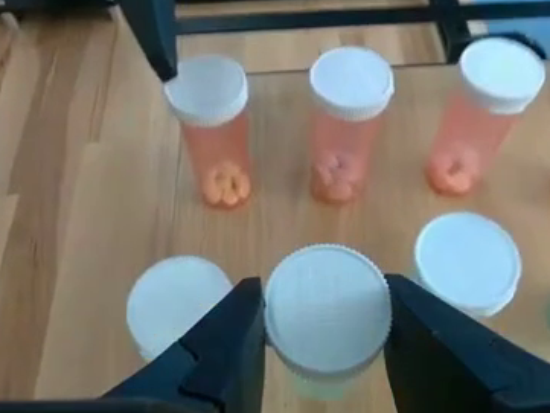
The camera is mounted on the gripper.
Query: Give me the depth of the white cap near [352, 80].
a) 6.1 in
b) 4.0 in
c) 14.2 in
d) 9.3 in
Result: a)
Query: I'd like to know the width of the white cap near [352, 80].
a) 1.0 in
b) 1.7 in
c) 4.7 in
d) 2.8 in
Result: a)
